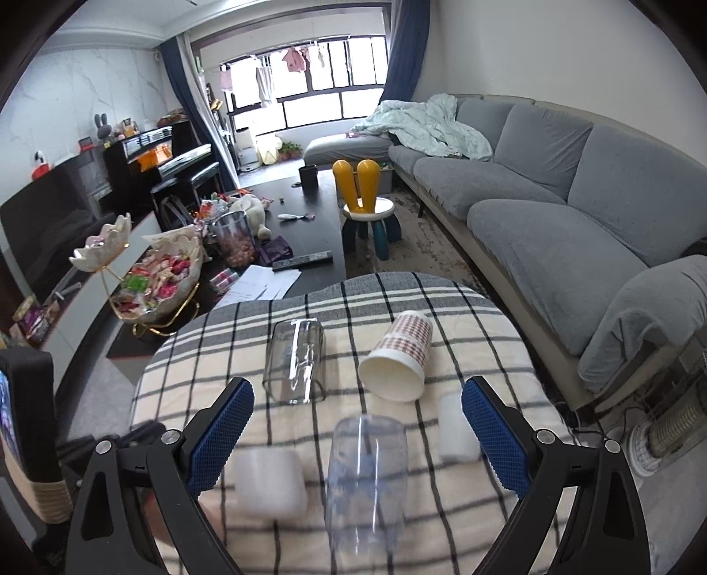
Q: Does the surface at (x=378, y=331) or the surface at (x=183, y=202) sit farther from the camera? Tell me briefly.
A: Farther: the surface at (x=183, y=202)
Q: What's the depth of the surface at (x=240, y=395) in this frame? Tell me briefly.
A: 3.8 in.
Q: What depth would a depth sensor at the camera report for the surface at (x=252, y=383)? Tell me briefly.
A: Looks like 12.9 in.
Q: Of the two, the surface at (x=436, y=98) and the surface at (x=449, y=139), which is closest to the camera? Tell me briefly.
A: The surface at (x=449, y=139), by the look of it.
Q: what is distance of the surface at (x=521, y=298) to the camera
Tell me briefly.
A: The depth is 28.7 in.
